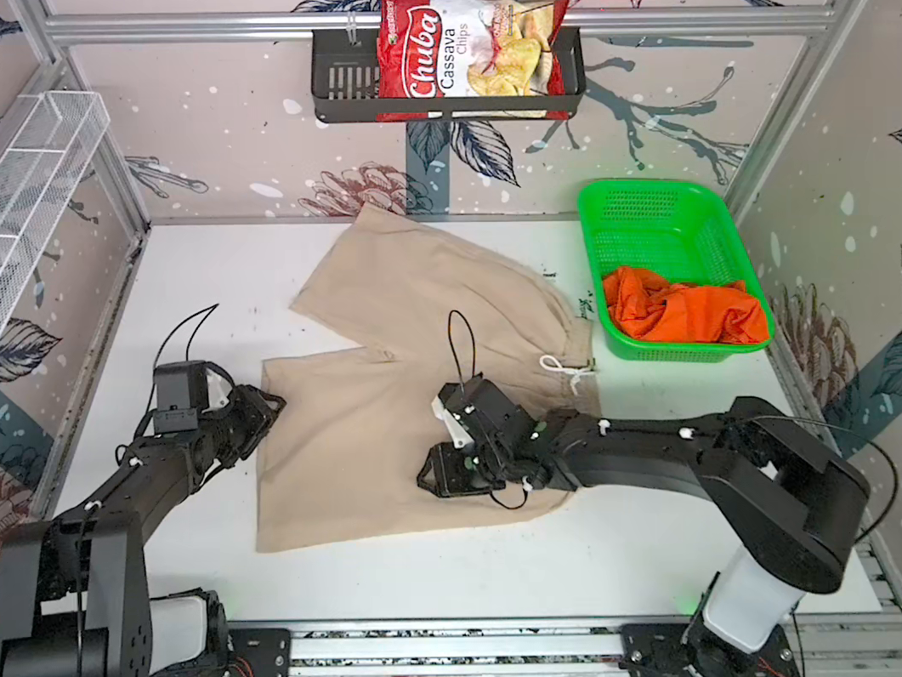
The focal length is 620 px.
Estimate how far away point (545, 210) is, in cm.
126.9
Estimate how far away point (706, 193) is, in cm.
114.1
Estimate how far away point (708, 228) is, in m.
1.144
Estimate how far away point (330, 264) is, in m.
1.155
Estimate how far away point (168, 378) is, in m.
0.717
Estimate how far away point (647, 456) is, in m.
0.546
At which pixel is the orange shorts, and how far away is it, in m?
(642, 304), 0.969 m
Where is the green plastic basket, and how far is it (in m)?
(677, 232), 1.194 m
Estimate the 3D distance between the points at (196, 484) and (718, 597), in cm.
54.3
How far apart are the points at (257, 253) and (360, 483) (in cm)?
50.9
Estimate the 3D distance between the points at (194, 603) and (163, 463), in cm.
15.9
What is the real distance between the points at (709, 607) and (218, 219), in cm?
106.0
